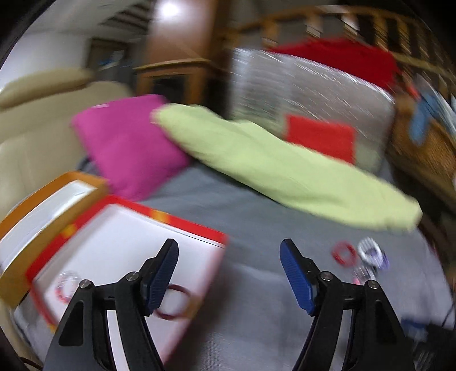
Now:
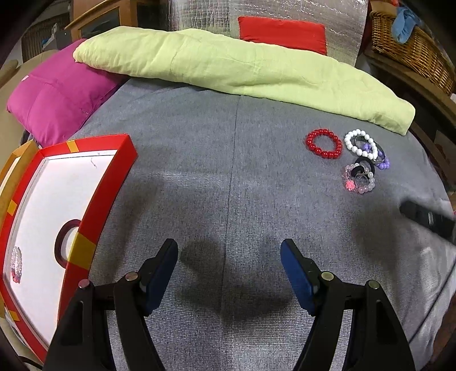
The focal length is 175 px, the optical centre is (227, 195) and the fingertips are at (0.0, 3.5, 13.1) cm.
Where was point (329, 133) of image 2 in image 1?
[348, 245]
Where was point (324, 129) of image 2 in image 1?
[345, 241]
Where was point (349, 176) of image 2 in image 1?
[358, 278]
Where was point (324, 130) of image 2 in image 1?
[345, 242]
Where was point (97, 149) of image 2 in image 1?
[189, 231]
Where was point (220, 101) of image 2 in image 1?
[277, 213]
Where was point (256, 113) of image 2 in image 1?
[302, 228]
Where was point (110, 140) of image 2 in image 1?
[207, 232]
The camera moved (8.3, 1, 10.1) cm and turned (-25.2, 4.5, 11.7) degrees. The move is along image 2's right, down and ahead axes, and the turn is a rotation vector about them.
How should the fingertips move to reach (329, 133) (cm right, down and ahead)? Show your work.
In image 1: (348, 245)
Lens distortion: too large to triangulate
Depth by eye ≈ 21.7 cm
Right of the camera ≈ 15.2 cm
Down from the camera ≈ -9.2 cm
From the fingertips = (right, down, depth) - fingertips = (15.2, -9.2, 21.7) - (0.0, 3.5, 13.1) = (15.2, -12.7, 8.6) cm
Is that point where the fingertips would close? no
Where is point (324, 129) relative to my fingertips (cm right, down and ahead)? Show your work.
In image 1: (345, 241)
Lens distortion: too large to triangulate
Depth by eye ≈ 22.0 cm
Right of the camera ≈ 14.5 cm
Down from the camera ≈ -9.9 cm
From the fingertips = (right, down, depth) - fingertips = (14.5, -9.9, 22.0) - (0.0, 3.5, 13.1) = (14.5, -13.4, 8.9) cm
Is that point where the fingertips would close? no
